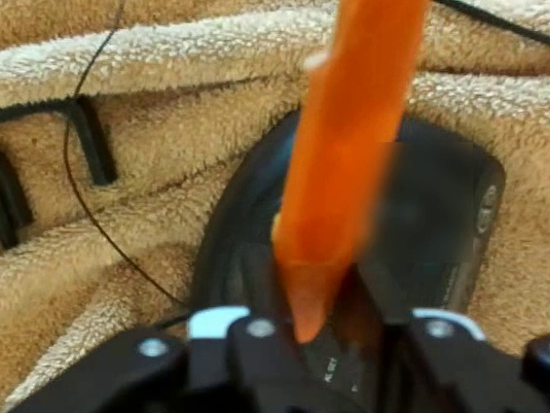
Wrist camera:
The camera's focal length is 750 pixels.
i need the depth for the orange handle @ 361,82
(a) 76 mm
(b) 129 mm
b
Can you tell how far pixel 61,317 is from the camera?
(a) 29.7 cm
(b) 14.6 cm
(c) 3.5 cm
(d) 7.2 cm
a
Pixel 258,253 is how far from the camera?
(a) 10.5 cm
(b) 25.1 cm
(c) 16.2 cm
c
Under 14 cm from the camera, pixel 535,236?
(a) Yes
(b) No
b
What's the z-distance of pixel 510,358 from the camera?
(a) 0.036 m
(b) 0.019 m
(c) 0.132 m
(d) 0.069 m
c
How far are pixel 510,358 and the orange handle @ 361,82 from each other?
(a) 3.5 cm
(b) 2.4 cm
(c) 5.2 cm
c
